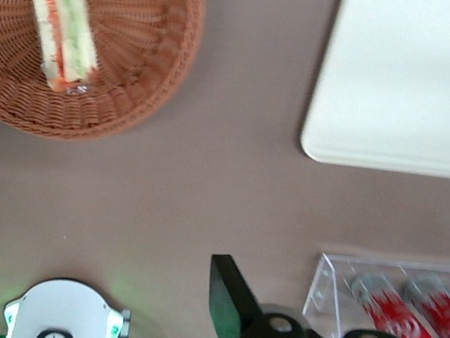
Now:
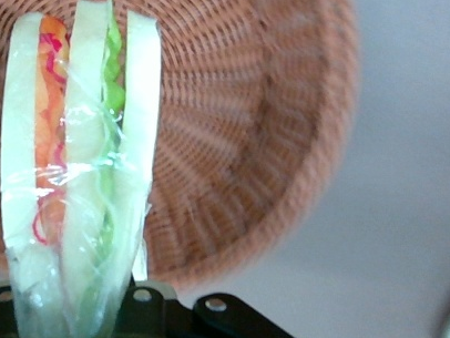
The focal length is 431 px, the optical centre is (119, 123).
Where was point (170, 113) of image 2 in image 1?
[113, 22]
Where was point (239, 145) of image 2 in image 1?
[155, 37]
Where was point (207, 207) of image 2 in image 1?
[142, 76]
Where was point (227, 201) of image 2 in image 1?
[152, 69]
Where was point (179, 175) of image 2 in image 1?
[124, 61]
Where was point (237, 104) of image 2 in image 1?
[149, 11]
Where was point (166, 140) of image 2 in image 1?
[113, 39]
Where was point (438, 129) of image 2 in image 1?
[269, 10]
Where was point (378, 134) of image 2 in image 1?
[236, 19]
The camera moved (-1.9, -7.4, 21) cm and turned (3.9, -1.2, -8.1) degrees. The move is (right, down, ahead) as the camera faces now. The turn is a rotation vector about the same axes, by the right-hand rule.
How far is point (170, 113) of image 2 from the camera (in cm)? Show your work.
Match in image 1: (113, 22)
Lens distortion: small
Corrected for the turn = (113, 22) rotated by (-3.9, 1.2, 8.1) degrees = (134, 53)
Disparity in y = 53 - 113 = -60 px
Pixels from centre = 53 - 123 = -70 px
Depth = (focal length * move down - pixels from centre * move ahead) / disparity = (431 * (-7.4) - (-70) * 21) / (-60) = (-3189.4 - (-1470)) / (-60) = -1719.4 / (-60) = 28.7 cm
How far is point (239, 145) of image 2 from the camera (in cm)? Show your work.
Match in image 1: (155, 37)
Lens distortion: small
Corrected for the turn = (155, 37) rotated by (-3.9, 1.2, 8.1) degrees = (173, 73)
Disparity in y = 73 - 145 = -72 px
Pixels from centre = 73 - 123 = -50 px
Depth = (focal length * move down - pixels from centre * move ahead) / disparity = (431 * (-7.4) - (-50) * 21) / (-72) = (-3189.4 - (-1050)) / (-72) = -2139.4 / (-72) = 29.7 cm
